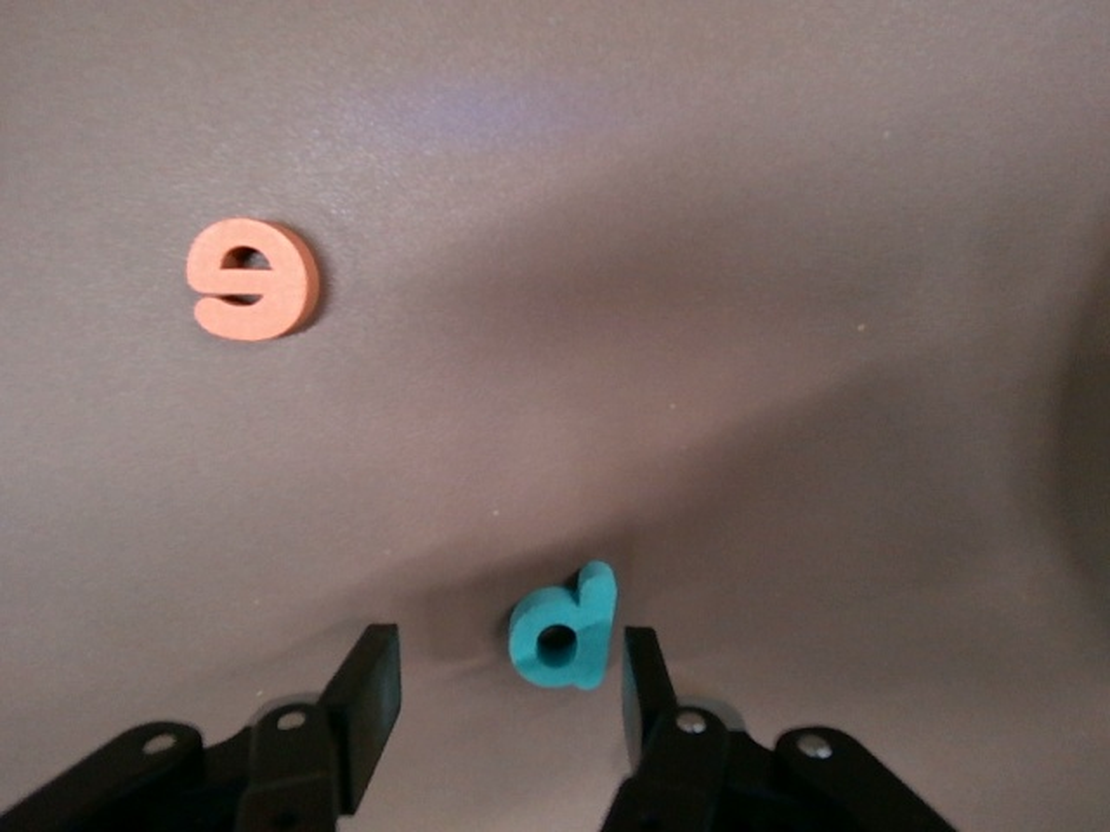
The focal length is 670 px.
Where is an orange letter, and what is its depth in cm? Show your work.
Position in the image: (255, 281)
Edge pixels: (186, 279), (321, 279)
Size in the image = 321 - 186 = 135 px
Physical size ≈ 2.9 cm
Distance = focal length · physical size / size in the image = 670 · 2.9 / 135 = 14.4 cm
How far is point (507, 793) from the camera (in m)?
0.19
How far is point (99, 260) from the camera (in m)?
0.15
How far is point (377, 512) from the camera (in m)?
0.17
